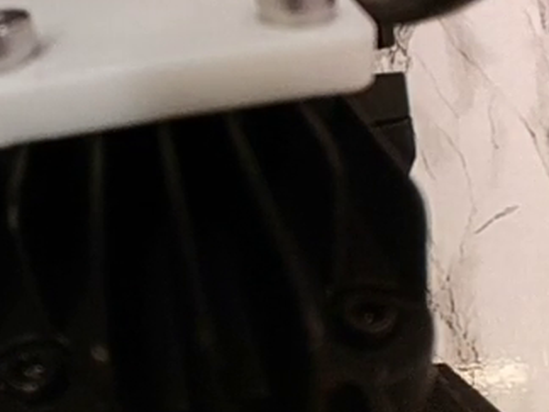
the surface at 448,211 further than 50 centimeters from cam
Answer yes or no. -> No
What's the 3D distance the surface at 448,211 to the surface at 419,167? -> 2.4 centimeters
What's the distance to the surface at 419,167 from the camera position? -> 26.8 centimeters
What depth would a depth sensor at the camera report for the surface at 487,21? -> 29.5 centimeters
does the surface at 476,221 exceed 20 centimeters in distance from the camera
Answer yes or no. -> Yes
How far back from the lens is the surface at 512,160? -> 27.7 centimeters
